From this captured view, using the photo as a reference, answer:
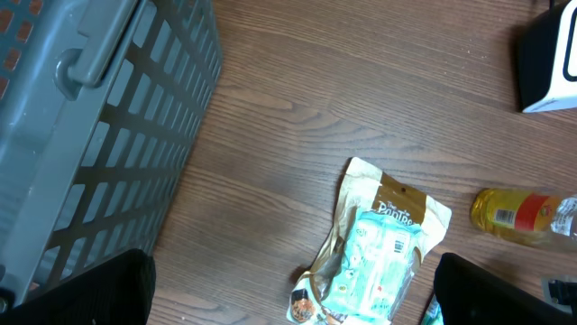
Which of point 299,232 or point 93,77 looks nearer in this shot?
point 93,77

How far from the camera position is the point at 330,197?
15.47 inches

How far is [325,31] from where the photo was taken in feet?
1.33

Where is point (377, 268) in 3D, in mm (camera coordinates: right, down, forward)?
(102, 122, 339)

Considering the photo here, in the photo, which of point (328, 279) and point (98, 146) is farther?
point (328, 279)

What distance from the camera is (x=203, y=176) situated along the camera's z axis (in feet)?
1.29

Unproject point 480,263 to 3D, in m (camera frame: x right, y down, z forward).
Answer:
(0.256, 0.134, 0.390)

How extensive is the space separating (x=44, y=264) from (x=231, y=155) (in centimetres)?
25.0

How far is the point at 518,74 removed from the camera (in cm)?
40.1

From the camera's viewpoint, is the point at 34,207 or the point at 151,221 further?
the point at 151,221

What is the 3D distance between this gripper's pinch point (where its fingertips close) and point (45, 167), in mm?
126

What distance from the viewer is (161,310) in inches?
15.09

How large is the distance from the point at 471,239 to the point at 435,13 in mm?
317

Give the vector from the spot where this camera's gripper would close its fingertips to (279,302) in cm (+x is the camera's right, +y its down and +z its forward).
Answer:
(-1.2, 15.0, 29.0)

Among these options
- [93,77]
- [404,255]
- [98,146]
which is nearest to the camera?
[93,77]

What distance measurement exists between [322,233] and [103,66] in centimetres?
31.9

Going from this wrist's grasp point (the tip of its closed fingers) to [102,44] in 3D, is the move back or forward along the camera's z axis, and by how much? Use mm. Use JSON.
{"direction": "forward", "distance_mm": 34}

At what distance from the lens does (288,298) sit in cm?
38.5

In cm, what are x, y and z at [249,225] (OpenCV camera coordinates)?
(-5.4, 8.2, 39.0)

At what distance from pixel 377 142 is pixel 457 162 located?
0.372ft

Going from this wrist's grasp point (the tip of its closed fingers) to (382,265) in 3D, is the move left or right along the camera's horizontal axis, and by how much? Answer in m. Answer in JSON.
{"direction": "right", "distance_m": 0.109}

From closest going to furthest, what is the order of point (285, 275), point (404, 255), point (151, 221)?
point (151, 221) → point (404, 255) → point (285, 275)

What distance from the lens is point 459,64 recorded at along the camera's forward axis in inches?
15.93

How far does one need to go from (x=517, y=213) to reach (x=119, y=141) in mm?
398

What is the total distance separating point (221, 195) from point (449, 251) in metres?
0.32

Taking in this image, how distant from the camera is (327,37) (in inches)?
15.95

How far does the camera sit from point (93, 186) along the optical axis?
179 mm
